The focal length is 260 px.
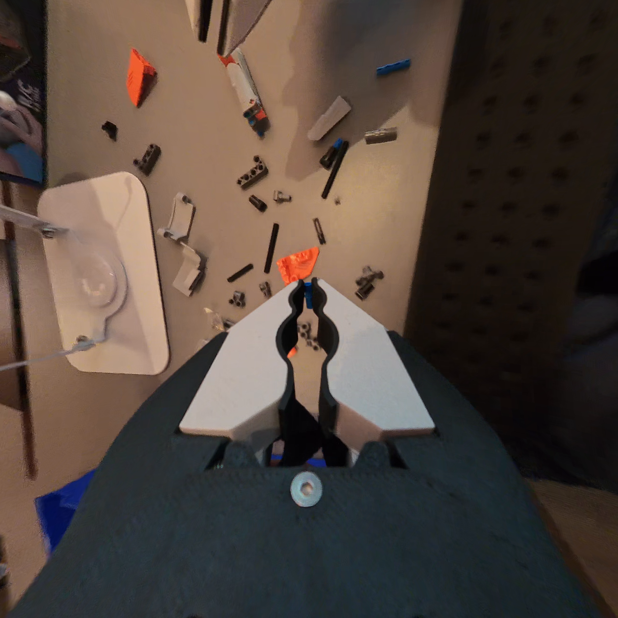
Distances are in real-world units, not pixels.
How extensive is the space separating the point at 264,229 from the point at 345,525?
23.8cm

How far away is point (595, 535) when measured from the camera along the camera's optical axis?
90.6cm

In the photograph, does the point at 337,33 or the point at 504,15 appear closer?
the point at 504,15

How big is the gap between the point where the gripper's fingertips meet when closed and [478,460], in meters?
0.113

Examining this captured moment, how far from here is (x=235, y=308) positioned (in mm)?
269

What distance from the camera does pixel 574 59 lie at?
0.158 meters

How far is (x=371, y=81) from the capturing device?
20.7 cm

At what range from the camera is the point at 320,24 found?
0.212 meters

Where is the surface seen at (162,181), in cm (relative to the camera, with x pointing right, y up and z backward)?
(-15.4, 13.4, -27.2)

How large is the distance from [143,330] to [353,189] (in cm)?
27.5

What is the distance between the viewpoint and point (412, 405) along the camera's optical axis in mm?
69

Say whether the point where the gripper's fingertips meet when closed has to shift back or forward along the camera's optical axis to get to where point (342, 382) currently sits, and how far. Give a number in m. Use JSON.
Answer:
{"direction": "back", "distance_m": 0.076}

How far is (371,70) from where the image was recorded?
0.677 ft

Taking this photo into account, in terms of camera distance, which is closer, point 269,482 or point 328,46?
point 269,482

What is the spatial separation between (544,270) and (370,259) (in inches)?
4.66

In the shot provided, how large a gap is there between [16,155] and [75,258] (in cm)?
12.0

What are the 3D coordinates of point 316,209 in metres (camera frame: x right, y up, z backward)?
(0.006, 0.089, -0.233)

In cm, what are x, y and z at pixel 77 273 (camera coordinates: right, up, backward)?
(-27.3, 4.2, -30.6)

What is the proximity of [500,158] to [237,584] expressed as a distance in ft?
0.787

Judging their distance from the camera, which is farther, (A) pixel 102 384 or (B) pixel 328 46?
(A) pixel 102 384

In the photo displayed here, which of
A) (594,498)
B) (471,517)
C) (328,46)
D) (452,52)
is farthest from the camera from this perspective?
(594,498)

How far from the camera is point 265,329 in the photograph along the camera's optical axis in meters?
0.096

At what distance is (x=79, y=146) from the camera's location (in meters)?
0.294

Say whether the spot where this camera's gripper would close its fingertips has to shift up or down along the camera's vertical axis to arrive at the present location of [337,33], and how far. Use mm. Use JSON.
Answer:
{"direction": "up", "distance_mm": 207}

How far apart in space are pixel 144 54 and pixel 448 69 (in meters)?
0.285

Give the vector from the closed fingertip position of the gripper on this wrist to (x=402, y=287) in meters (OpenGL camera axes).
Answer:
(0.079, 0.003, -0.070)

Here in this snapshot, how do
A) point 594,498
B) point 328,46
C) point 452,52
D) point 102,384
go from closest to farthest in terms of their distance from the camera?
point 452,52
point 328,46
point 102,384
point 594,498
